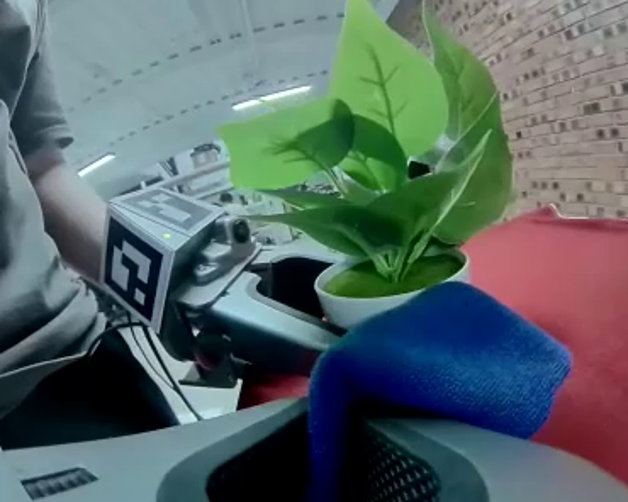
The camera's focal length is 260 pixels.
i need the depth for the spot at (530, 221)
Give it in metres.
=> roughly 0.41 m
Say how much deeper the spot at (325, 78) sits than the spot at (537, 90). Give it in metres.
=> roughly 3.62 m
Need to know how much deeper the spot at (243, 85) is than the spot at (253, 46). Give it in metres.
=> roughly 1.17 m
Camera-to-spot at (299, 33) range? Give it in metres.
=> roughly 3.01 m
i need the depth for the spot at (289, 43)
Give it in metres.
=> roughly 3.15 m
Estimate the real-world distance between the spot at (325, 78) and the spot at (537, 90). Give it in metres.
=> roughly 4.53 m
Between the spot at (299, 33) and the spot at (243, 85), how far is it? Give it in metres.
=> roughly 1.65 m
